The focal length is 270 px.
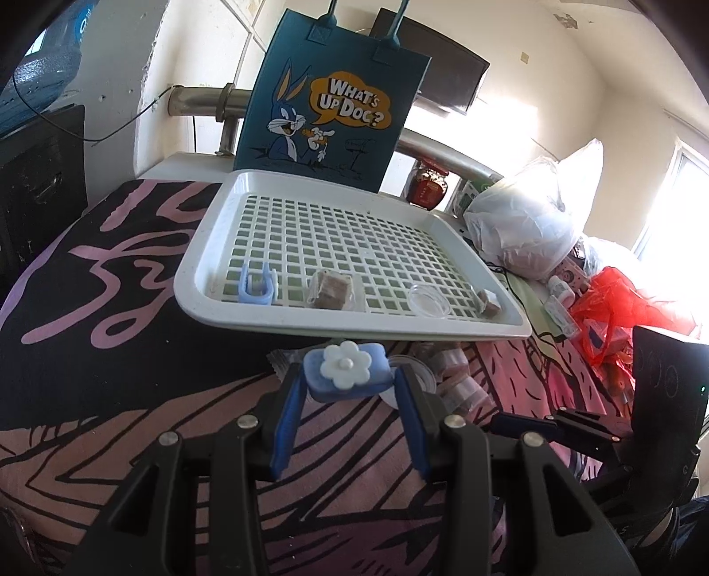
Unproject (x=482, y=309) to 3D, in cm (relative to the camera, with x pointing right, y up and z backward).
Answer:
(13.4, -1.0, -25.4)

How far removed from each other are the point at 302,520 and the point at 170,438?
2.98 inches

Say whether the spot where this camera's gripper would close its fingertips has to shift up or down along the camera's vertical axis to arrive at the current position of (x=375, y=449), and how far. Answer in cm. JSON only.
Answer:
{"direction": "down", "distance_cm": 5.1}

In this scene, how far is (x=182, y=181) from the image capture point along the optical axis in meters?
0.29

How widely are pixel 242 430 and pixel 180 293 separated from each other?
0.10 metres

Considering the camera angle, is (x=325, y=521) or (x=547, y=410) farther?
(x=547, y=410)

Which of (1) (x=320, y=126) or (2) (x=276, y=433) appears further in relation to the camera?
(1) (x=320, y=126)

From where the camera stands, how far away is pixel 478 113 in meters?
1.31

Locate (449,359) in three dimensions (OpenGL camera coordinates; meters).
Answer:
(0.074, -0.045, -0.192)

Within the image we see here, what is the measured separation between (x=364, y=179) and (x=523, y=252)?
308 millimetres

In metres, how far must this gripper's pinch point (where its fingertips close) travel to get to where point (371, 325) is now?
0.04

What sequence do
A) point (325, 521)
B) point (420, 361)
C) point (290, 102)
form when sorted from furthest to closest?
point (290, 102) > point (420, 361) > point (325, 521)

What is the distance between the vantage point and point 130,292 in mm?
152

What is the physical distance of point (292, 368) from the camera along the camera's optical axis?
11.2cm

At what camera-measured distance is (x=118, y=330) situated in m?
0.13

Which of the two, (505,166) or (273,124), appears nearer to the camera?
(273,124)

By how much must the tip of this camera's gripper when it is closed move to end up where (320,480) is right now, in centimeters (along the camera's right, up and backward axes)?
(-1.5, -5.7, 1.5)

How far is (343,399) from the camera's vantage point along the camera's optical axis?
0.372 ft

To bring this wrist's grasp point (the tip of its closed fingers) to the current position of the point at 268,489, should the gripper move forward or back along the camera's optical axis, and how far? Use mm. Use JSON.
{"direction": "back", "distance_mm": 27}

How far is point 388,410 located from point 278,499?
8.8cm

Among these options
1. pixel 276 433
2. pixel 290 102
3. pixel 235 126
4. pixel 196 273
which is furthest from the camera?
pixel 235 126

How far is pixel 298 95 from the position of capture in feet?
1.10

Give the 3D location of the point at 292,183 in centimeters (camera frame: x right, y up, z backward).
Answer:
(-7.6, 14.8, -32.1)

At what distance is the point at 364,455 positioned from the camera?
0.438 ft

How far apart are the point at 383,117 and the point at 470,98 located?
1416 millimetres

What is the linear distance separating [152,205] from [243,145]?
0.632ft

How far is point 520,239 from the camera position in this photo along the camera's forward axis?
1.325 ft
